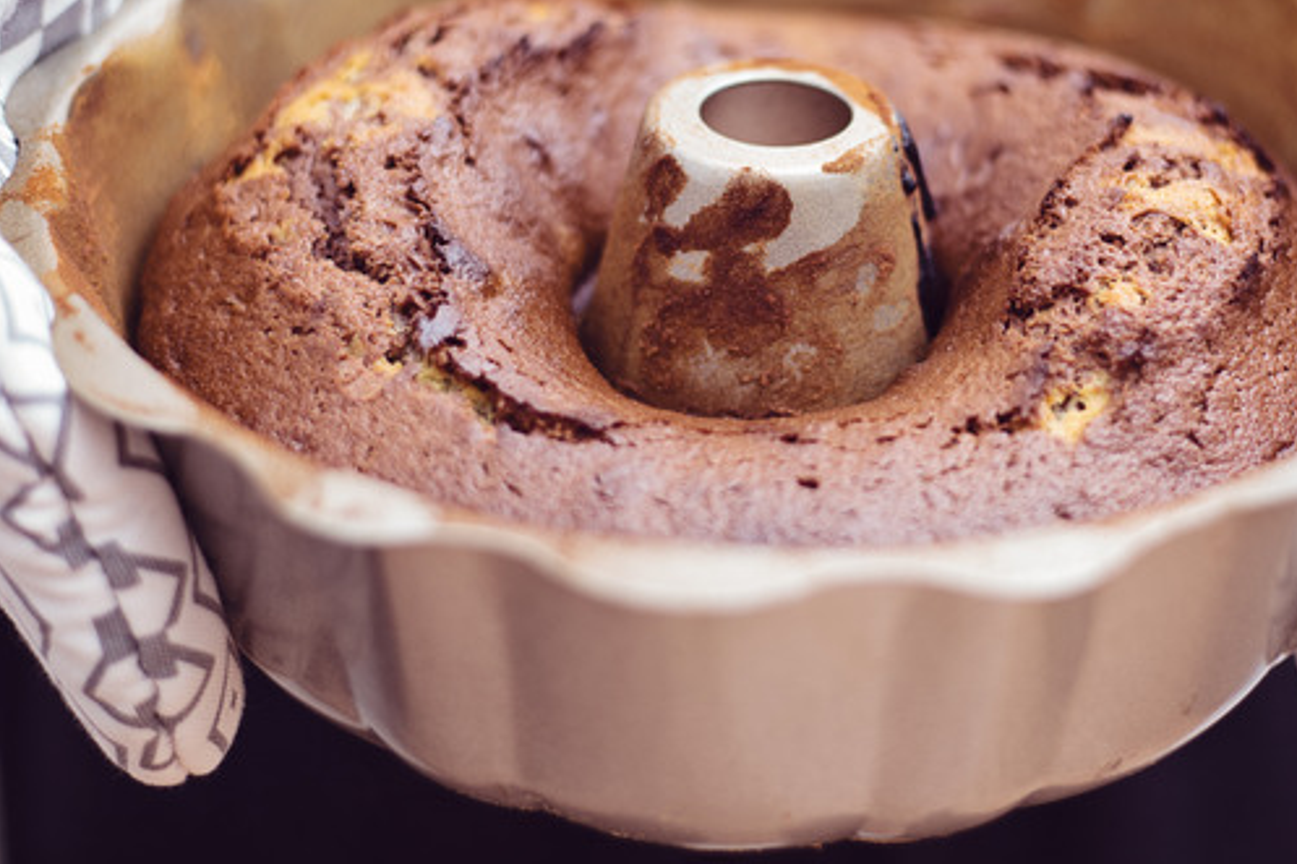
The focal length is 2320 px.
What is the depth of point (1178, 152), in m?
0.435
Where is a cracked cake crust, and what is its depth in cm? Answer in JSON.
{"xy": [515, 199], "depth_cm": 43.8}
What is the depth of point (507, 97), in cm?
45.2
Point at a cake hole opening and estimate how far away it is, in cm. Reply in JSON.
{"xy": [776, 113], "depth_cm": 43.2}
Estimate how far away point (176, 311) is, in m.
0.412
